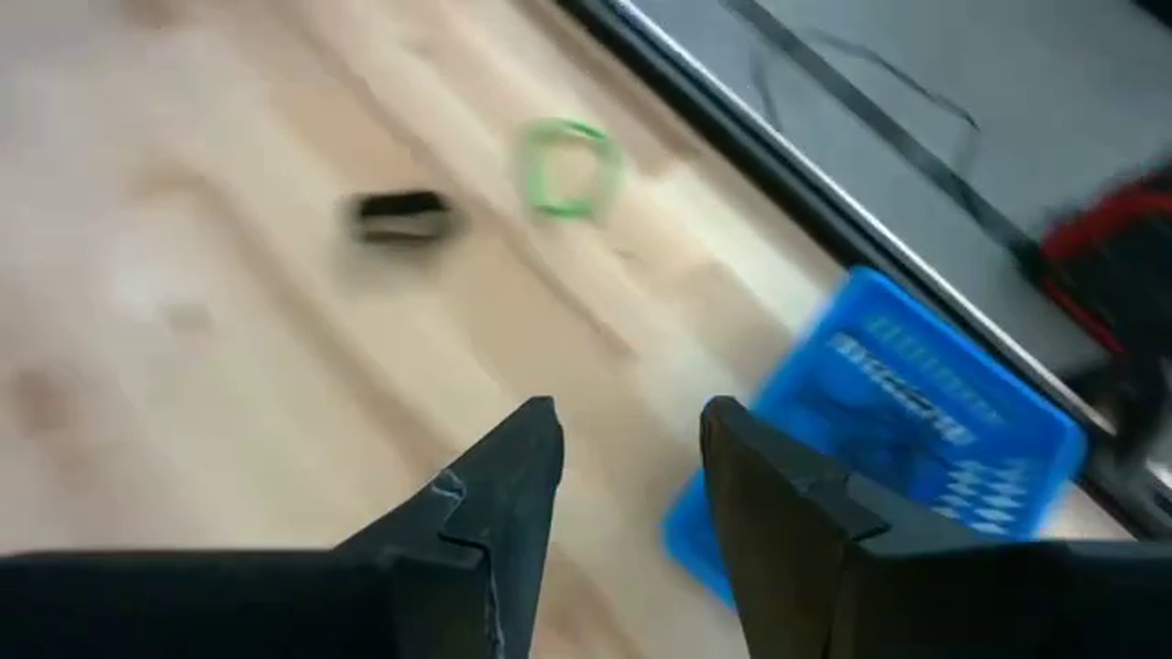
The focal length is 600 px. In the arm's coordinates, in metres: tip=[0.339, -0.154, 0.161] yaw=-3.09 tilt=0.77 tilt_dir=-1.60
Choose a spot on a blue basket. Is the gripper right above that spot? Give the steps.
Blue basket: pixel (900, 431)
Going straight down, the gripper lands at: (577, 519)
Error right in the image ≈ 0.159 m
Error up in the image ≈ 0.042 m
Image right, in the arm's axes = (cos(yaw), sin(yaw)) = (cos(-3.09), sin(-3.09)) = (-0.999, -0.052)
Image up, in the arm's axes = (-sin(yaw), cos(yaw)) = (0.052, -0.999)
Move = error right × image right + error up × image up = 0.159 × (-0.999, -0.052) + 0.042 × (0.052, -0.999) = (-0.157, -0.050) m
New position = tip + move = (0.339, -0.154) + (-0.157, -0.050) = (0.182, -0.204) m
Length of the move = √((-0.157)² + (-0.050)²) = 0.165 m
Lined up (within 0.02 m)? 0.165 ≥ 0.02, so no
